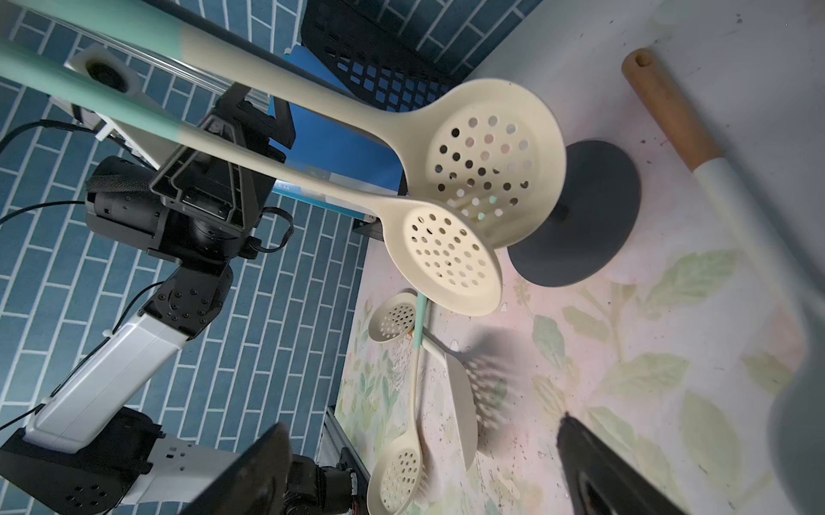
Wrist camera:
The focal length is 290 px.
Measured sideways from the fingers, the position of the handle near (x=649, y=77) is 18.5 centimetres right.
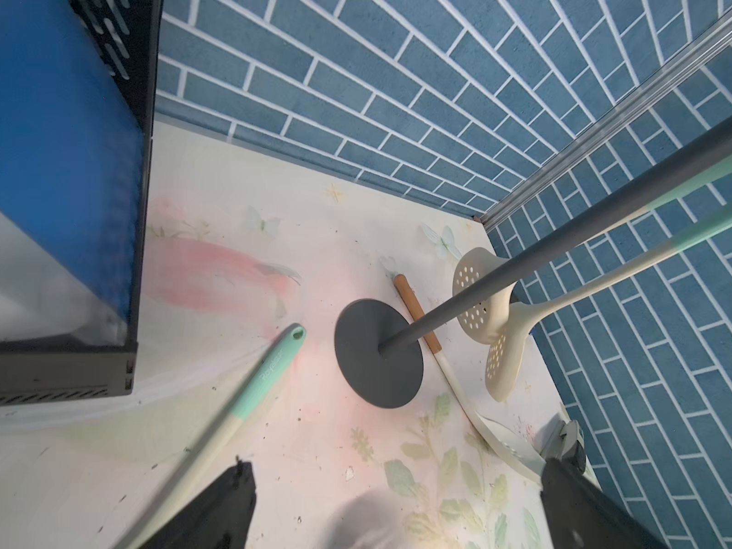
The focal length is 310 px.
Measured sideways from the fingers, the position of the pole is 19.6 centimetres right.
